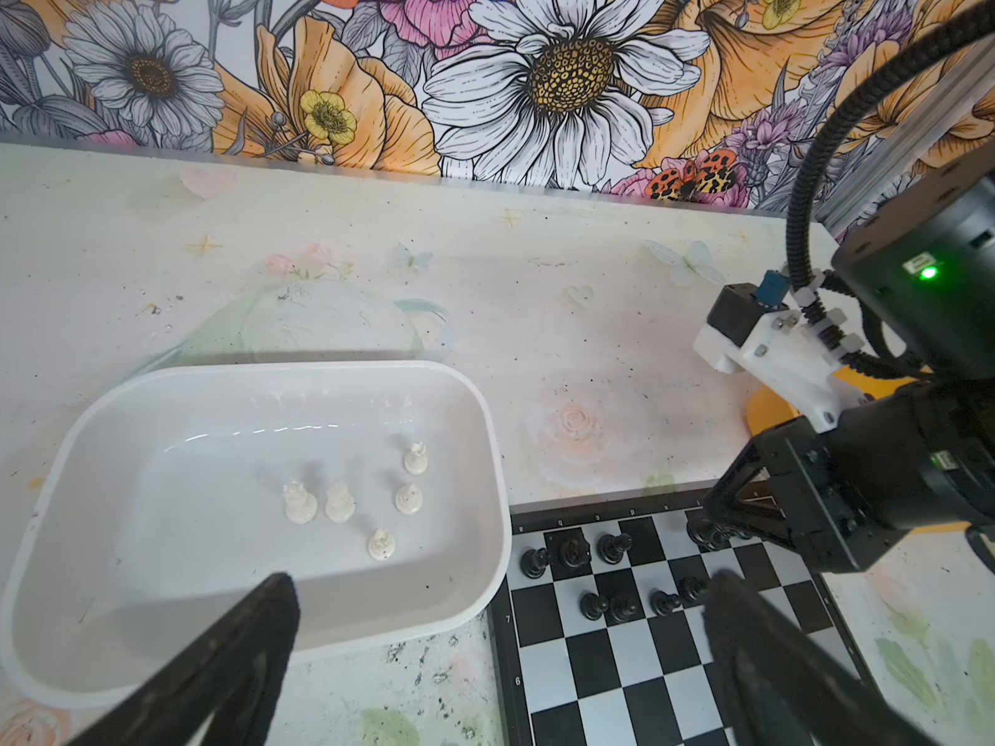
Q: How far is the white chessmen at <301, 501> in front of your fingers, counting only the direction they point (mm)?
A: 146 mm along the approach axis.
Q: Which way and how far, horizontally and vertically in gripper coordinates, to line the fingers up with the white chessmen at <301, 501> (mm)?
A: The gripper should go 130 mm left and 113 mm down.
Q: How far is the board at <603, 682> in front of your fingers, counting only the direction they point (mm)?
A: 93 mm along the approach axis.
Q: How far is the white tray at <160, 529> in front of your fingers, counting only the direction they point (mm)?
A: 138 mm along the approach axis.
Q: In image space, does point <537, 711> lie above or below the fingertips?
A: Point <537, 711> appears below the fingertips in the picture.
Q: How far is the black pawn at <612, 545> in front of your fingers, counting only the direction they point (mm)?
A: 157 mm along the approach axis.
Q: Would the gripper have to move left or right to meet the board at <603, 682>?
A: Right.
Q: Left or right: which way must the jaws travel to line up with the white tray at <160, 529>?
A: It's left for the white tray at <160, 529>.
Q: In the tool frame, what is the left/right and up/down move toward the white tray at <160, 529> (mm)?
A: In the gripper's frame, pointing the fingers straight at the white tray at <160, 529> calls for a shift of 220 mm left and 127 mm down.
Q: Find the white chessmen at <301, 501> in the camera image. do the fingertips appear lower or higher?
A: In the camera image, the fingertips appear lower than the white chessmen at <301, 501>.
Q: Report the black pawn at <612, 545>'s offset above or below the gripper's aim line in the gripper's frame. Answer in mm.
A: The gripper's vertical error to the black pawn at <612, 545>, expressed in its own frame, is 167 mm down.
